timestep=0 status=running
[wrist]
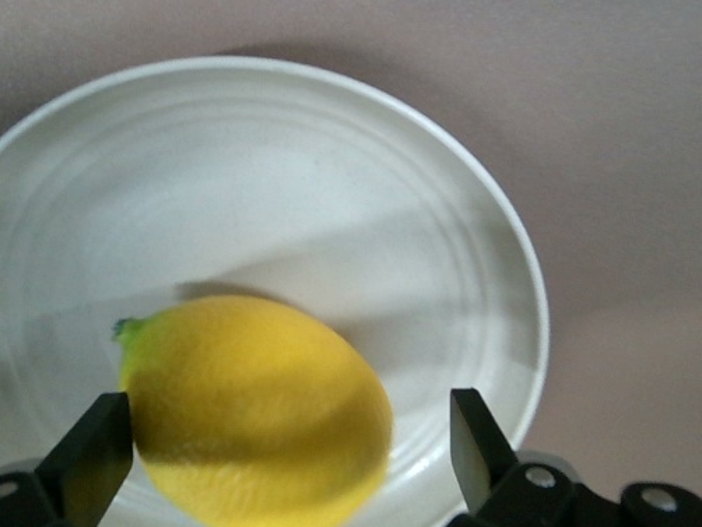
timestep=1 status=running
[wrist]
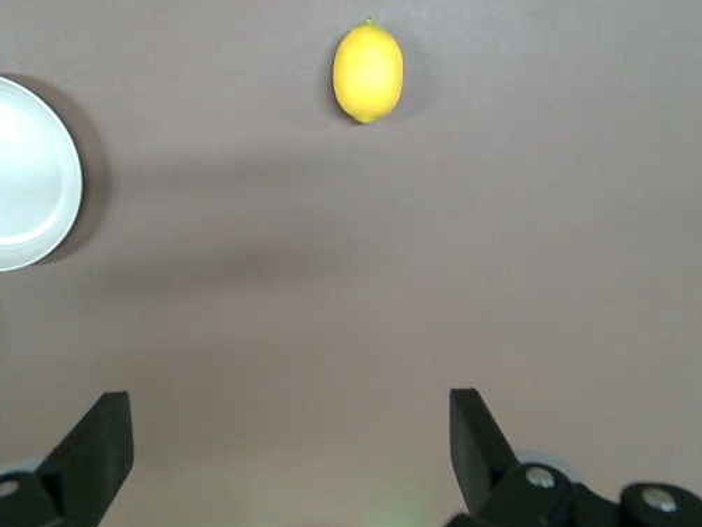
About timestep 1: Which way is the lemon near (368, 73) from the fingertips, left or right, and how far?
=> Lining my fingers up with the lemon near (368, 73) takes a sideways move of 1.9 in to the right.
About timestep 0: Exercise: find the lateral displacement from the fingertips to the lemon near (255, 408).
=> Lining my fingers up with the lemon near (255, 408) takes a sideways move of 0.3 in to the left.
